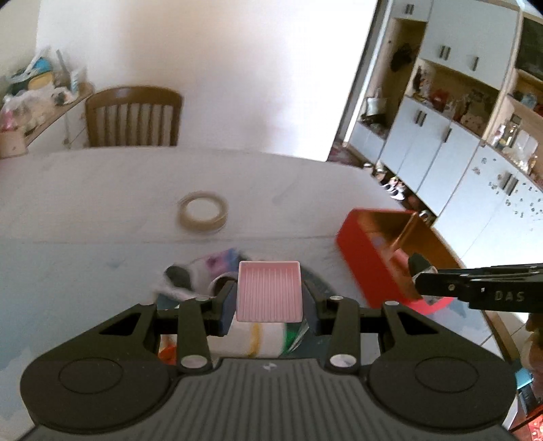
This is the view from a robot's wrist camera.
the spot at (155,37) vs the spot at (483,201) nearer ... The spot at (155,37).
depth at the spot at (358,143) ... 285 cm.
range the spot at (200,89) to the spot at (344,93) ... 74 cm.
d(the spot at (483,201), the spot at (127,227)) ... 212 cm.
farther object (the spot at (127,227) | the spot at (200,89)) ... The spot at (200,89).
